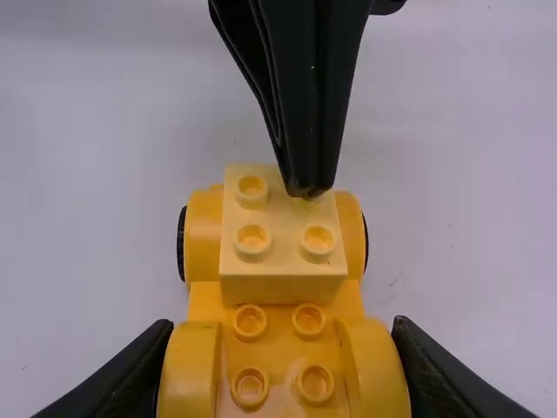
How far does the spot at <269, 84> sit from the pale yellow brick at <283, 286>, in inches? 2.2
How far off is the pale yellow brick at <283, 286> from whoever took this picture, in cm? 9.0
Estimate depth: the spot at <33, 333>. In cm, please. 10.9
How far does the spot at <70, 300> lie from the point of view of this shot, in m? 0.117
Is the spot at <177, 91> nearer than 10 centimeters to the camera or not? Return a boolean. False
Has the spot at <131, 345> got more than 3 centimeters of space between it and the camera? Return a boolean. True
